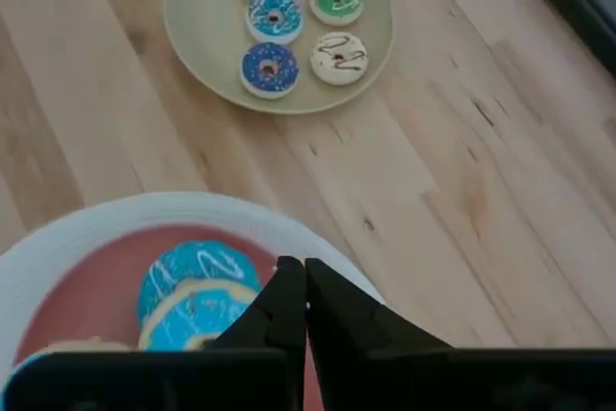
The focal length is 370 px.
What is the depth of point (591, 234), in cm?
31.7
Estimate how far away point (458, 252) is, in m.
0.301
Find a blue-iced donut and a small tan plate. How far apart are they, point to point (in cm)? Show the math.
Blue-iced donut: at (270, 70), depth ≈ 30.7 cm
Small tan plate: at (212, 40), depth ≈ 32.2 cm
Difference in the image plane ≈ 6.0 cm
Depth difference = 32.2 - 30.7 = 1.5 cm
Straight-line distance = sqrt(difference in the image plane^2 + depth difference^2) = sqrt(6.0^2 + 1.5^2) = 6.2 cm
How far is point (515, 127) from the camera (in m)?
0.338
